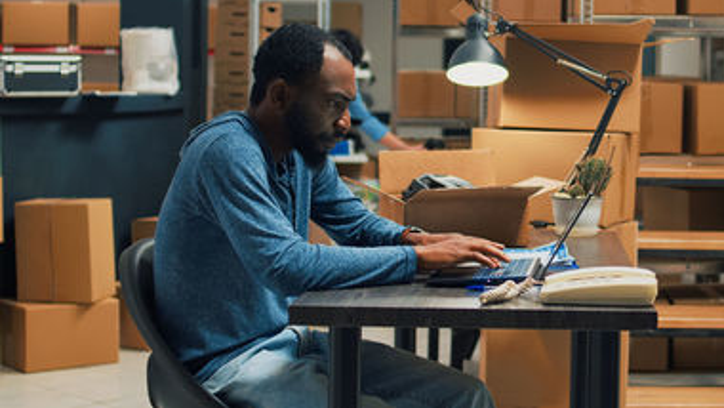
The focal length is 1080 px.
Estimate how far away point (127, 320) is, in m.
5.19
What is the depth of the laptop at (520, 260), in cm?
215.4
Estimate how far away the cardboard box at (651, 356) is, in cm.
453.1
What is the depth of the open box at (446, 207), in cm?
253.7
